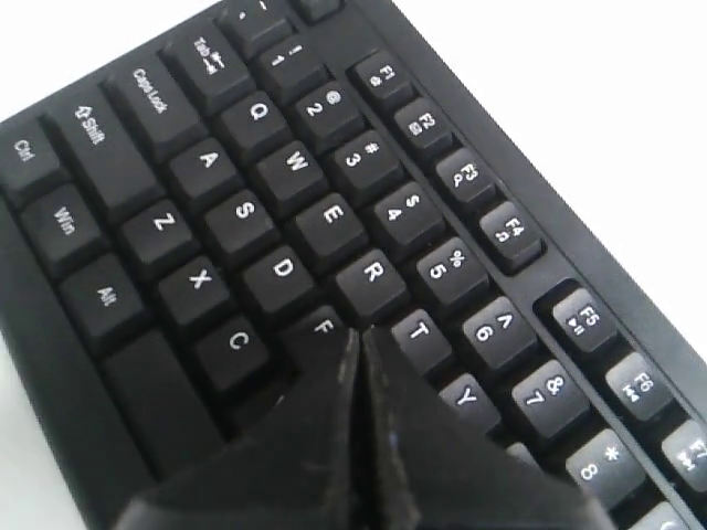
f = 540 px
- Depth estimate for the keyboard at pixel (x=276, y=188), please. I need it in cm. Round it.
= 15
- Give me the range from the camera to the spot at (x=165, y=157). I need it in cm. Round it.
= 15
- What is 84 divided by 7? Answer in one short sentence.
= 84 divided by 7 is 12.
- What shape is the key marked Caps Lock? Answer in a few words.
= a rectangle with rounded corners
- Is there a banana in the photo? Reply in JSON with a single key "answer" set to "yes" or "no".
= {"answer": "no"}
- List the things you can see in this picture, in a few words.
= black keyboard, dark gripper fingers, white surface
